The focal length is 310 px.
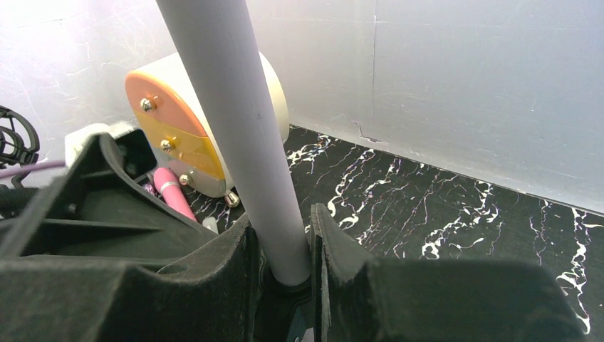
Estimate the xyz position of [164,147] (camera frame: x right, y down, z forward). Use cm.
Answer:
(-22.7, -4.5, 50.8)

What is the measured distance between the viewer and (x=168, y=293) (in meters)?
0.044

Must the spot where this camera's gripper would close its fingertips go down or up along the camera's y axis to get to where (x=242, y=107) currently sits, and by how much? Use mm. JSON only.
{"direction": "up", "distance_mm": 35}

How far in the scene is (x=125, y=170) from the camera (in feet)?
0.785

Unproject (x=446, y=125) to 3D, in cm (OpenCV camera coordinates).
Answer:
(24.6, -8.4, 52.7)

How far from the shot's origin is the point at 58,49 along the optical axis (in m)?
0.506

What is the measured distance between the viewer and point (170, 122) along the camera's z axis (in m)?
0.468

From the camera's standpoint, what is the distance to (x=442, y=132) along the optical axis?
0.540 m

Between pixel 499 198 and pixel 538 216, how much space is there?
55 mm

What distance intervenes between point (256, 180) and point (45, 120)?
0.609 meters

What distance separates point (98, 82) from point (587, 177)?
816mm

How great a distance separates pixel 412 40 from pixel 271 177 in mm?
480

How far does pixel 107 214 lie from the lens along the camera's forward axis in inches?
6.11

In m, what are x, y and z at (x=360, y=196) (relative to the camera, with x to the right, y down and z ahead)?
(0.100, 0.038, 0.539)

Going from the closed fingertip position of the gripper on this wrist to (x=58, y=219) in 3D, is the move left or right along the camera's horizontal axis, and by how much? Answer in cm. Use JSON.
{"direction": "left", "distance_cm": 10.4}

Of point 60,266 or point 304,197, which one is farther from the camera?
point 304,197

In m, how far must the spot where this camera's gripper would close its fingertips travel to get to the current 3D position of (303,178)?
0.450

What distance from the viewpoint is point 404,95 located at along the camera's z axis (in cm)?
54.5

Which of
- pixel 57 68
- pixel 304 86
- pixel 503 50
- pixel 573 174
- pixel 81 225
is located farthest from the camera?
pixel 304 86

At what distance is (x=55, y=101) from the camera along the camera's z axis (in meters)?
0.525

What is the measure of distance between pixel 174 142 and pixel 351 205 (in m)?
0.314

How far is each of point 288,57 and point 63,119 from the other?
44.0 cm

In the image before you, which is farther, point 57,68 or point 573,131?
point 57,68

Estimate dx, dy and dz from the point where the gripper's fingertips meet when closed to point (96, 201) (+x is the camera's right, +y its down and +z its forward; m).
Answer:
(-0.101, -0.003, 0.012)

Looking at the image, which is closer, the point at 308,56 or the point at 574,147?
the point at 574,147

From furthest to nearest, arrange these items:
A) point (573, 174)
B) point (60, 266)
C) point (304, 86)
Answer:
point (304, 86)
point (573, 174)
point (60, 266)

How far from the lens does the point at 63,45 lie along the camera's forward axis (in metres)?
0.510
